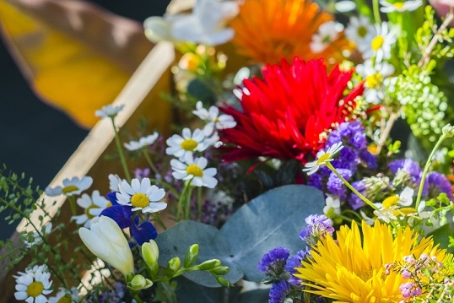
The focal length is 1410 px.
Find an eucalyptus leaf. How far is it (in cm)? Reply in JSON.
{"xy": [245, 233], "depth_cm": 63.9}
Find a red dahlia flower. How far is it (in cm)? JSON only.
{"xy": [289, 110], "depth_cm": 64.3}
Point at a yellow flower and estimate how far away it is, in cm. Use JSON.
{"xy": [363, 266], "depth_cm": 57.7}
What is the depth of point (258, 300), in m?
0.625
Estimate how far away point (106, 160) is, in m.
0.758
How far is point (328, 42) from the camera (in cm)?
80.6
